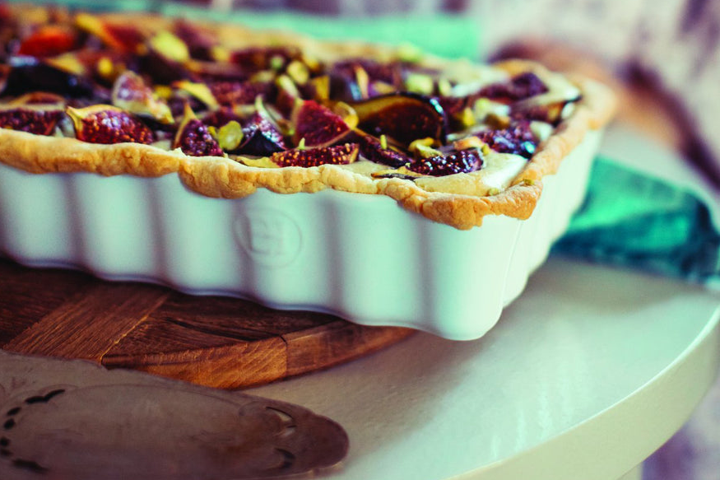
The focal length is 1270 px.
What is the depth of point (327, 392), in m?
0.442
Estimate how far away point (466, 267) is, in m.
0.428
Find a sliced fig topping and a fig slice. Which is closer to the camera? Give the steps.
Sliced fig topping: pixel (46, 79), depth ≈ 53.4 cm
Fig slice: pixel (438, 165), depth ≈ 45.8 cm
Depths: 45.8 < 53.4
Closer: fig slice
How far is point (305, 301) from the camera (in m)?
0.461
